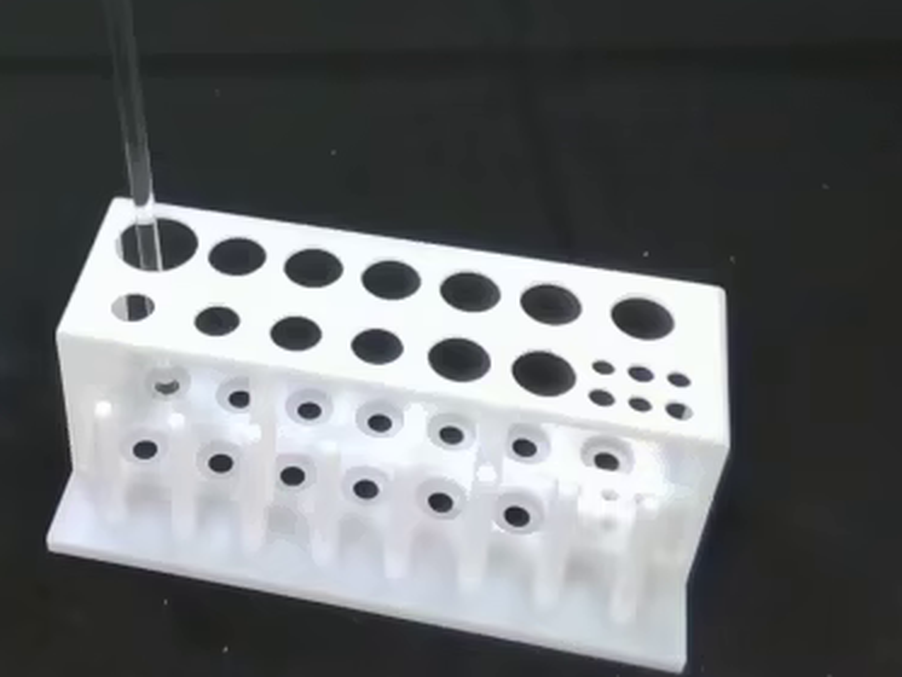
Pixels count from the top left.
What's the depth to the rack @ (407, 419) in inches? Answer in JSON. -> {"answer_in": 19.7}
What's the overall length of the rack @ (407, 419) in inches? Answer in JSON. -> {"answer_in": 8.9}
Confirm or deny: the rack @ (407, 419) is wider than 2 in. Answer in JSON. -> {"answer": true}
